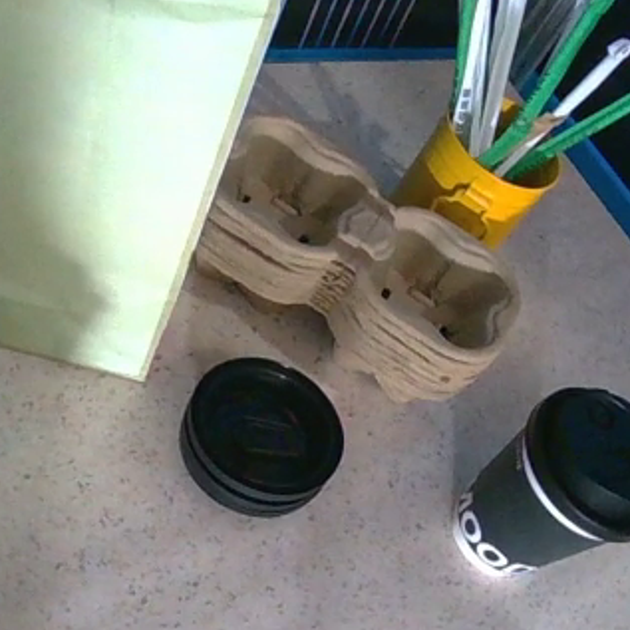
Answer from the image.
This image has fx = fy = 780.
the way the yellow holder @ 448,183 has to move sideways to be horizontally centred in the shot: left.
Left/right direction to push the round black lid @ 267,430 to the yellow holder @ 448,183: right.
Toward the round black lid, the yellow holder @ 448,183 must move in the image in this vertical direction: down.
